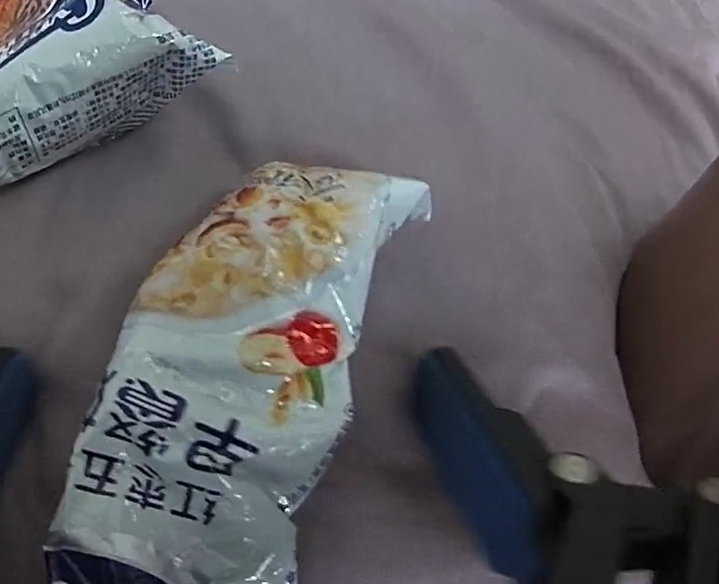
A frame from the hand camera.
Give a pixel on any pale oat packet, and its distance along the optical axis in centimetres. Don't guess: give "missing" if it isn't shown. (231, 411), 8.5 centimeters
